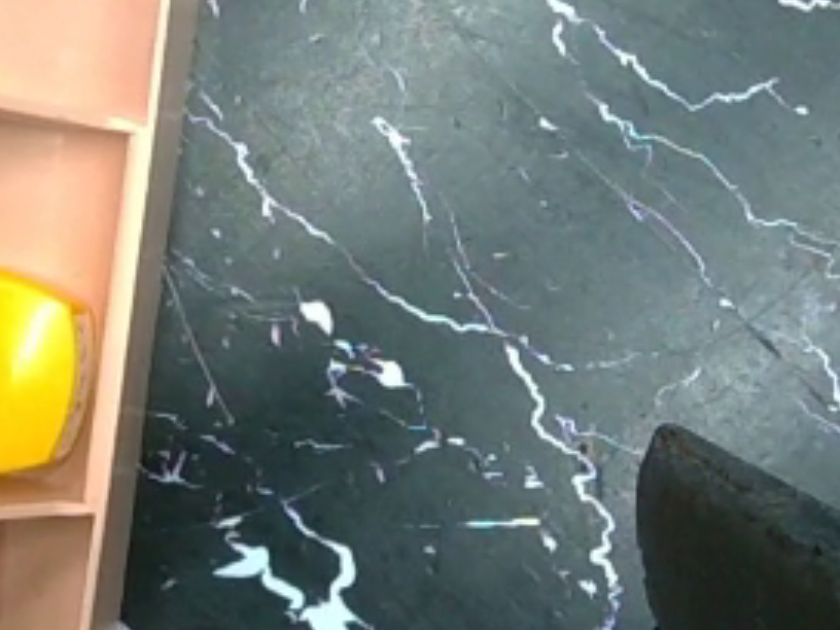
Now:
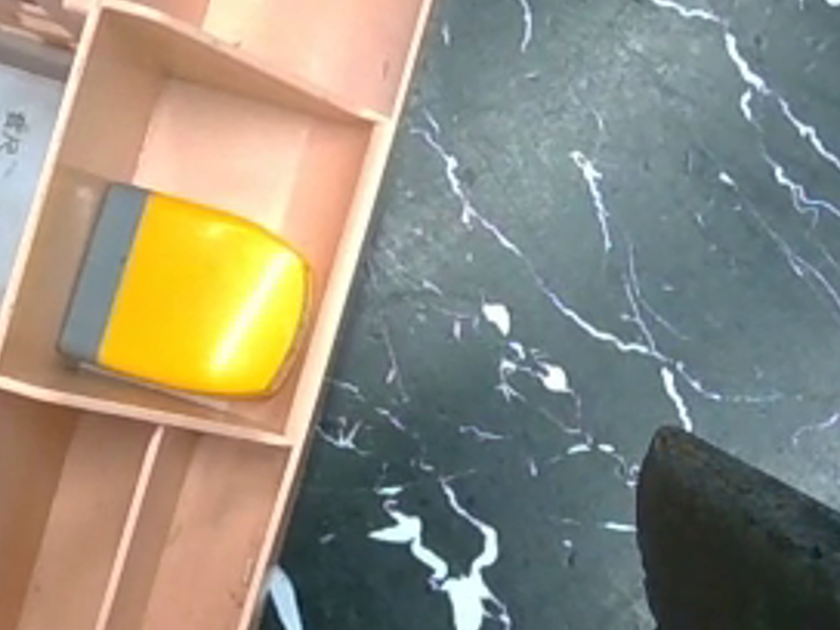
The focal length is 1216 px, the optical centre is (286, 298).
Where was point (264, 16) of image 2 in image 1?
[2, 17]
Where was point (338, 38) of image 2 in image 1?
[84, 34]
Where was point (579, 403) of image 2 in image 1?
[420, 396]
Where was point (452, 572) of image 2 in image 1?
[310, 600]
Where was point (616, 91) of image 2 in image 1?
[412, 42]
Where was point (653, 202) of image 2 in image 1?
[470, 162]
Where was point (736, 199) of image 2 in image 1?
[561, 146]
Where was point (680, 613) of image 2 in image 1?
on the gripper
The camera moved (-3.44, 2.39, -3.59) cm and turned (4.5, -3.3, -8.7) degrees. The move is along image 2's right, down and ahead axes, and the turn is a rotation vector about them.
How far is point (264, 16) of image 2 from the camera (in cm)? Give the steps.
In image 1: (2, 17)
Lens distortion: small
Corrected for the turn = (2, 17) rotated by (-4.5, 3.3, 8.7) degrees = (116, 85)
Parallax in x = 116 - 264 = -148 px
Pixels from centre = 116 - 286 = -170 px
Depth = (focal length × move right - pixels from centre × move ahead) / parallax = (1216 × (-3.44) - (-170) × (-3.59)) / (-148) = (-4183.04 - 610.3) / (-148) = -4793.34 / (-148) = 32.4 cm
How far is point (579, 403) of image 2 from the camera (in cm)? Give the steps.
In image 1: (420, 396)
Lens distortion: small
Corrected for the turn = (420, 396) rotated by (-4.5, 3.3, 8.7) degrees = (469, 519)
Parallax in y = 519 - 403 = 116 px
Pixels from centre = 519 - 298 = 221 px
Depth = (focal length × move down - pixels from centre × move ahead) / parallax = (1216 × 2.39 - 221 × (-3.59)) / 116 = (2906.24 - (-793.39)) / 116 = 3699.63 / 116 = 31.9 cm
